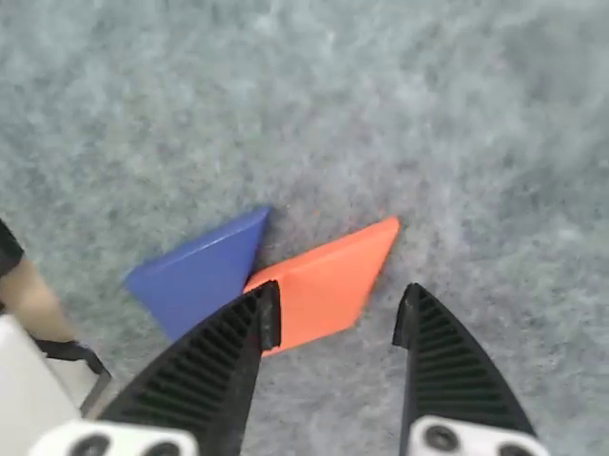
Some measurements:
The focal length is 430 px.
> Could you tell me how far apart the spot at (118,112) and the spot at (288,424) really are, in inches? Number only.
4.9
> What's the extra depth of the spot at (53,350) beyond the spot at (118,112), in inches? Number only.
1.5
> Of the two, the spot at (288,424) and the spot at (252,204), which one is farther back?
spot at (288,424)
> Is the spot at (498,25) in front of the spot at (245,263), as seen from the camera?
Yes
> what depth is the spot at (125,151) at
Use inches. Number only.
4.6
